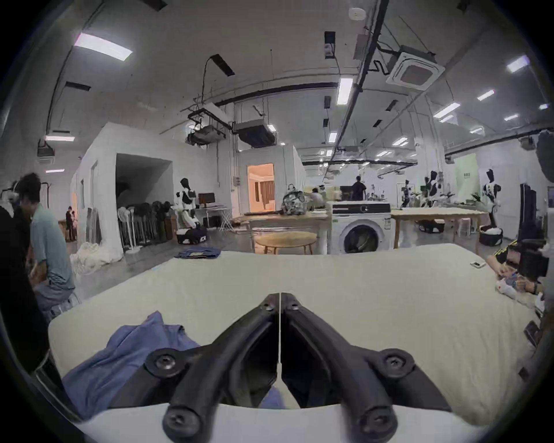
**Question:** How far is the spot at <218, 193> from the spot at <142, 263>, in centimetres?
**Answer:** 415.4 cm

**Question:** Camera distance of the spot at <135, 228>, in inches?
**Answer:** 132.8 in

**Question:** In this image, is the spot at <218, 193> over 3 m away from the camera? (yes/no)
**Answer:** yes

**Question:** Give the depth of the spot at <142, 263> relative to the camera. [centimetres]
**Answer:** 235.9 cm

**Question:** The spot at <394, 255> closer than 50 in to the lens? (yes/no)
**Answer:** yes

